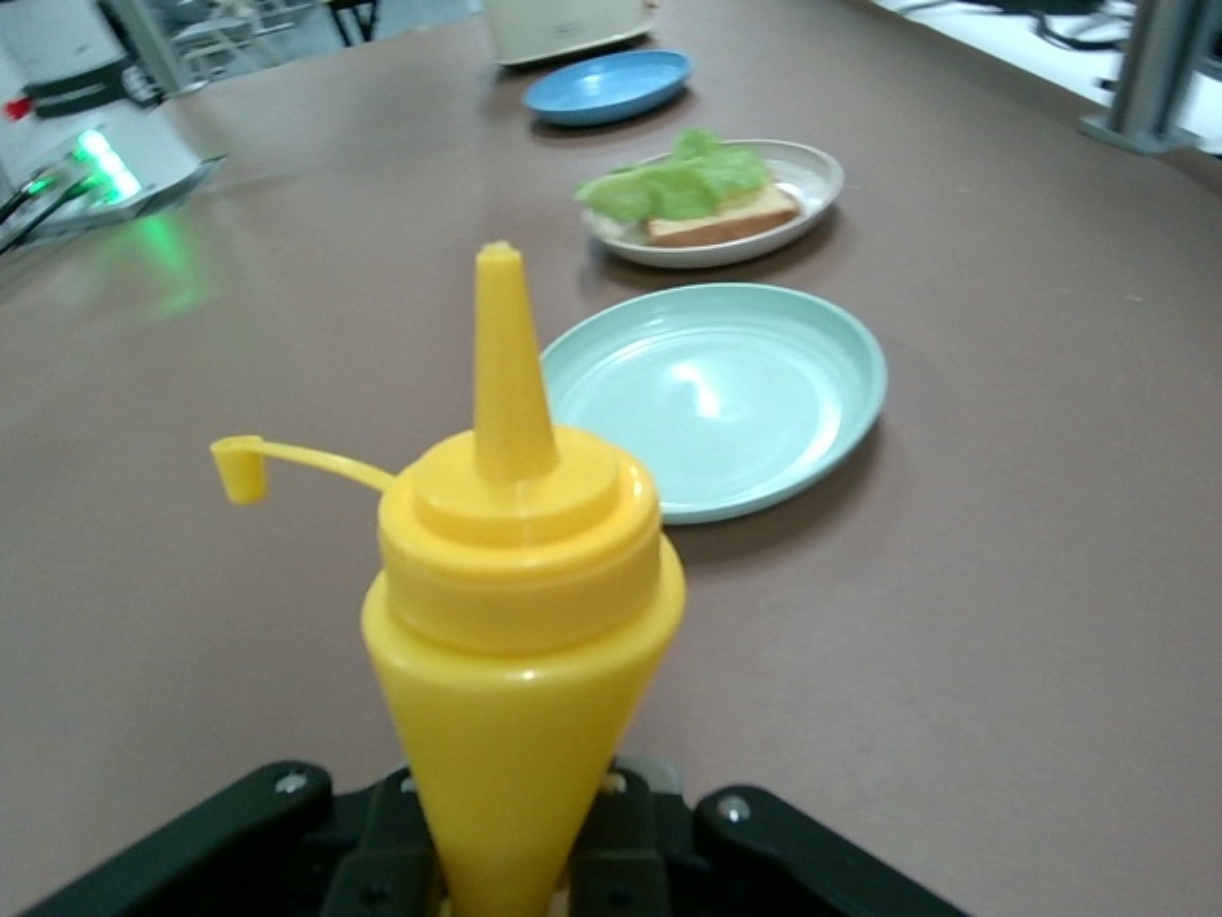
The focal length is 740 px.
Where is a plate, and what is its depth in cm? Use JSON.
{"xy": [655, 75], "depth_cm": 87.5}
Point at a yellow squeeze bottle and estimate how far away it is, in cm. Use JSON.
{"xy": [524, 602], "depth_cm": 8.8}
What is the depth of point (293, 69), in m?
1.419
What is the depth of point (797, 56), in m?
0.880
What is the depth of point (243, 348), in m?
0.589
